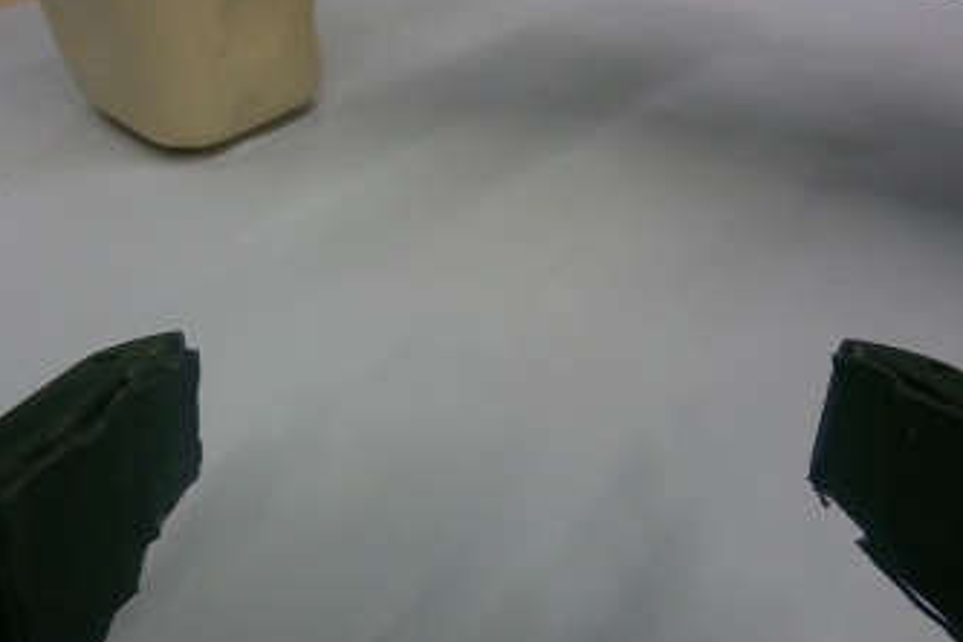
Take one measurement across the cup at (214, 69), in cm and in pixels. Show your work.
Real span ≈ 9.6 cm
Edges: (70, 69), (319, 69)
Apparent span = 319 - 70 = 249 px
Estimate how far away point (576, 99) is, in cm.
29.9
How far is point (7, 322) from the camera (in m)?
0.186
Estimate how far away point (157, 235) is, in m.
0.215
